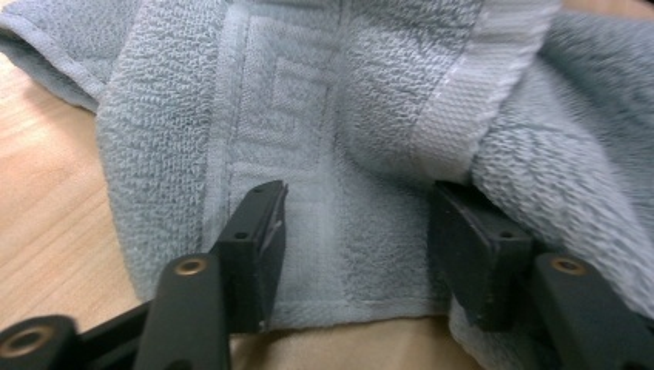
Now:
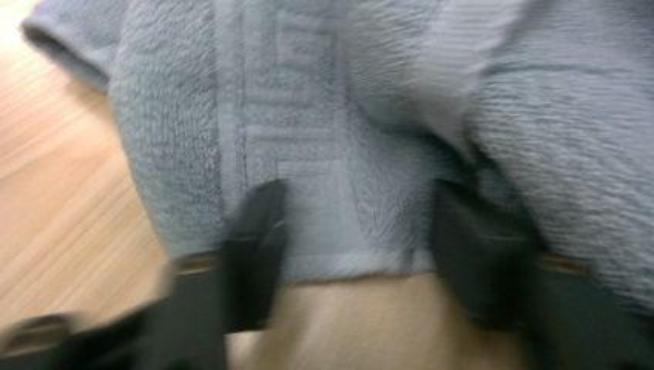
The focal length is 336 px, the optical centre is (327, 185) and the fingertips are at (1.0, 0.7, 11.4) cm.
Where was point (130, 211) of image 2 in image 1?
[94, 235]
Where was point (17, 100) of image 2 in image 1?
out of view
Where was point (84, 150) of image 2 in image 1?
[45, 160]
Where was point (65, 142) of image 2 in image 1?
[23, 149]
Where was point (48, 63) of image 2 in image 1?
[5, 61]
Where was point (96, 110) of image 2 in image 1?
[60, 119]
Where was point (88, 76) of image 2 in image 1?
[56, 84]
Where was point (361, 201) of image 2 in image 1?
[341, 246]
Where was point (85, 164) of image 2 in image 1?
[46, 175]
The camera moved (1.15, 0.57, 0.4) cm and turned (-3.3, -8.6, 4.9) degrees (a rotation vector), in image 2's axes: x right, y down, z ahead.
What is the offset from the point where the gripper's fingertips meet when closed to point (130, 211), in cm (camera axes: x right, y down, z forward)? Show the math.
In image 1: (94, 235)
Lens distortion: small
Corrected for the turn = (94, 235) rotated by (3.3, 8.6, -4.9) degrees = (167, 228)
Parallax in x = 167 - 130 = 37 px
Pixels from centre = 167 - 327 = -160 px
Depth = (focal length · move right - pixels from centre · move ahead) / parallax = (336 · 1.15 - (-160) · 0.4) / 37 = (386.4 - (-64)) / 37 = 450.4 / 37 = 12.2 cm
Right of the camera = (x - centre x) · depth / focal length = (130 - 327) · 12.2 / 336 = -7.2 cm
Down from the camera = (y - centre y) · depth / focal length = (211 - 185) · 12.2 / 336 = 0.9 cm
From the fingertips = (right, down, depth) - fingertips = (-7.2, 0.9, 12.2) - (1.0, 0.7, 11.4) = (-8.2, 0.2, 0.8) cm
If I closed now, would that point be between the fingertips? no
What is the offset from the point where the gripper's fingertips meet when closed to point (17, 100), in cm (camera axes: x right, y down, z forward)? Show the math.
In image 1: out of view, so can't triangulate
Depth by eye ≈ 14.4 cm
Right of the camera = (x - centre x) · depth / focal length = (17 - 327) · 14.4 / 336 = -13.3 cm
Down from the camera = (y - centre y) · depth / focal length = (100 - 185) · 14.4 / 336 = -3.6 cm
From the fingertips = (right, down, depth) - fingertips = (-13.3, -3.6, 14.4) - (1.0, 0.7, 11.4) = (-14.3, -4.3, 3.0) cm
If I closed now, would that point be between the fingertips? no
